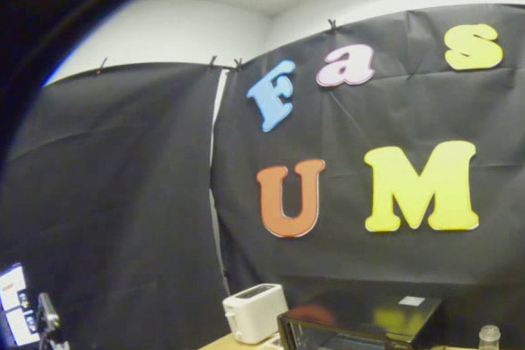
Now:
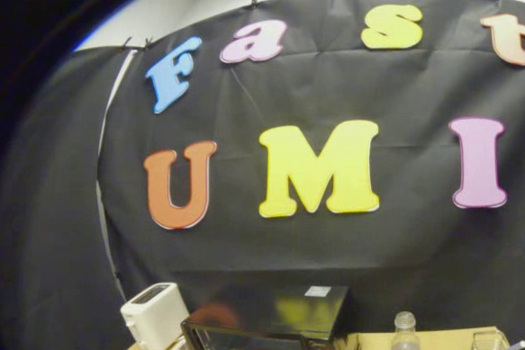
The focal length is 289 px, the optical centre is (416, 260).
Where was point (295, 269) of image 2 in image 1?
[397, 281]
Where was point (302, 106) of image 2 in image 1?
[401, 128]
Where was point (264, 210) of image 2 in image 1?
[369, 224]
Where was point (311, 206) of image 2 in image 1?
[413, 222]
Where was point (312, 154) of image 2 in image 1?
[414, 173]
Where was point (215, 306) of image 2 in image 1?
[313, 306]
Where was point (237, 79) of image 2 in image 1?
[337, 102]
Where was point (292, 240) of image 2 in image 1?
[394, 254]
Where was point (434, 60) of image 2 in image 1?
[520, 78]
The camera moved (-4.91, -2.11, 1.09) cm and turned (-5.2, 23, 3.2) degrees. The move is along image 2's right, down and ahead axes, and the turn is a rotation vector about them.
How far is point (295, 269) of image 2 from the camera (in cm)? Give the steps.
Match in image 1: (397, 281)
Lens distortion: too large to triangulate
Depth: about 80.5 cm
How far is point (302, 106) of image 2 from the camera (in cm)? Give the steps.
Match in image 1: (401, 128)
Lens distortion: too large to triangulate
Depth: about 68.5 cm
